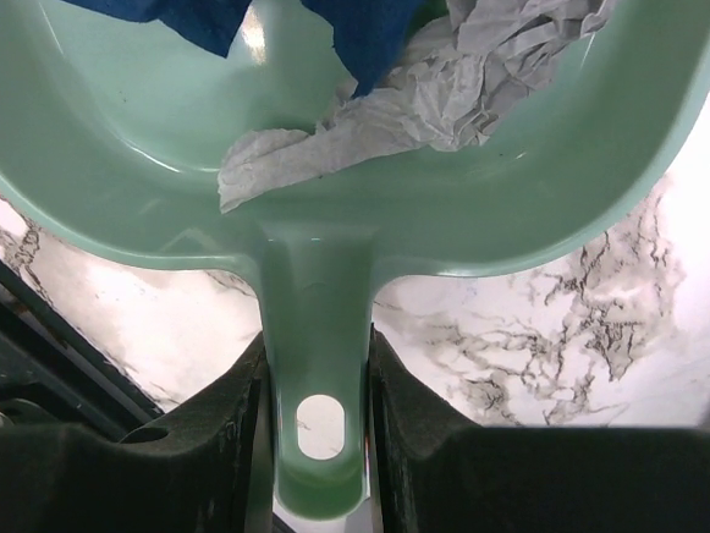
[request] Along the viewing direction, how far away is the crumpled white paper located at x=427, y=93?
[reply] Along the camera's viewing axis, the crumpled white paper located at x=427, y=93 is 0.109 meters out.
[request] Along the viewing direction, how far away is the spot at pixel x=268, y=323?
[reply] Along the camera's viewing axis, the spot at pixel x=268, y=323 is 0.113 meters out.
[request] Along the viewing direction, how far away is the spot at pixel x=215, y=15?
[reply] Along the camera's viewing axis, the spot at pixel x=215, y=15 is 0.100 meters out.
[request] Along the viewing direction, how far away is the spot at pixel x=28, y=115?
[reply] Along the camera's viewing axis, the spot at pixel x=28, y=115 is 0.103 meters out.
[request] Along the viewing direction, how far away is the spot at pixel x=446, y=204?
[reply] Along the camera's viewing axis, the spot at pixel x=446, y=204 is 0.122 meters out.
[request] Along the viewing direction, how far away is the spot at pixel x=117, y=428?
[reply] Along the camera's viewing axis, the spot at pixel x=117, y=428 is 0.252 meters out.
